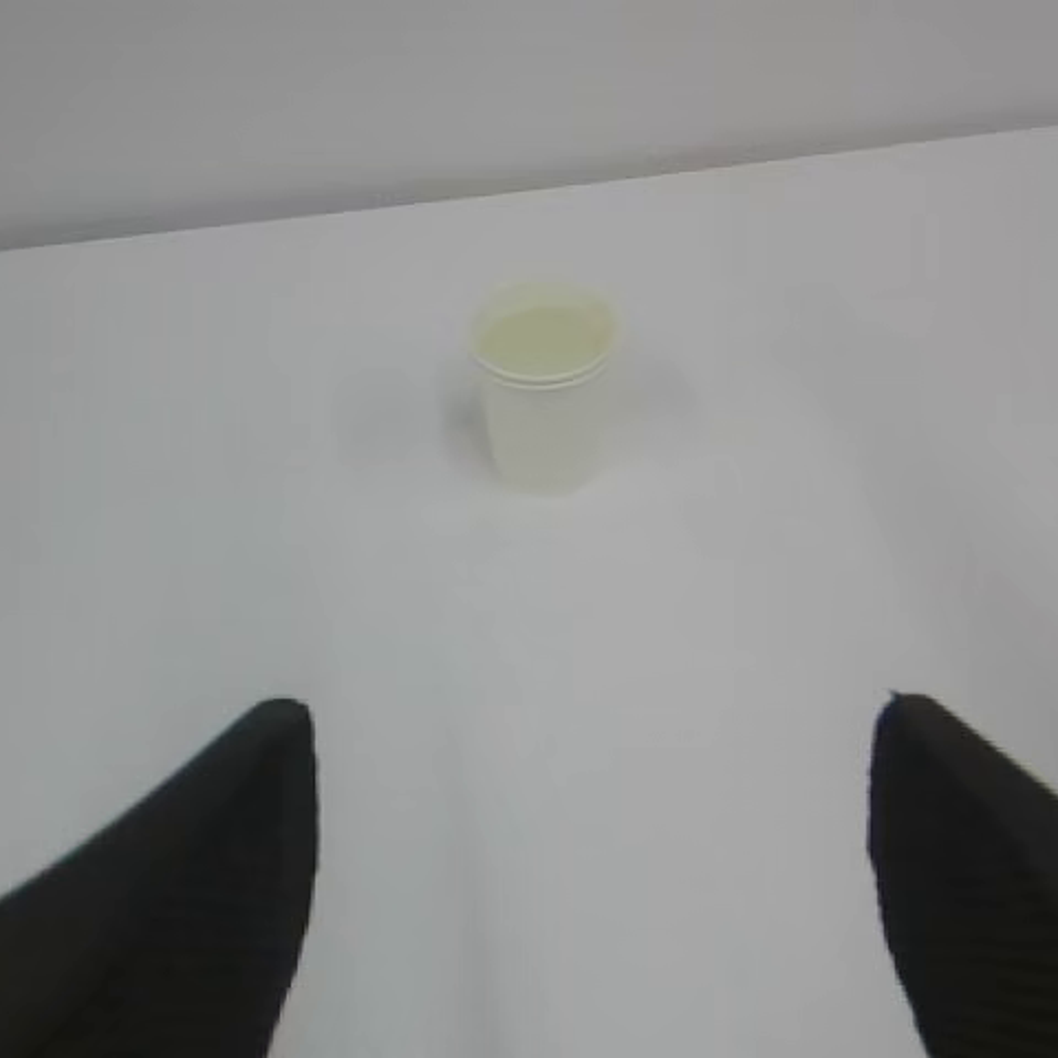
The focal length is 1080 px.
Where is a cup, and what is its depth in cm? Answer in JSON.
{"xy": [545, 336], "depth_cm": 48.2}
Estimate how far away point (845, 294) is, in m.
0.596
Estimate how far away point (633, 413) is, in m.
0.528
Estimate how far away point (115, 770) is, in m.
0.393
